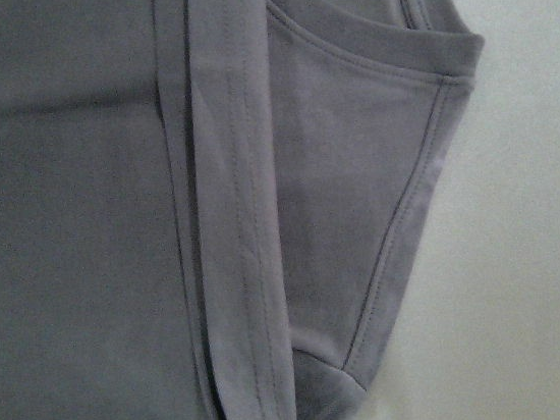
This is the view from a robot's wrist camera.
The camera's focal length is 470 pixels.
the point at [22, 158] camera depth (mm):
180
sensor-to-point at [159, 222] distance (mm):
183
measured depth of the point at [165, 50] (mm):
187
dist the point at [159, 222] to the point at [22, 158] (mm):
57
Distance (the point at [95, 381], the point at [483, 328]) (mm):
154
depth to the point at [483, 328] (mm):
195
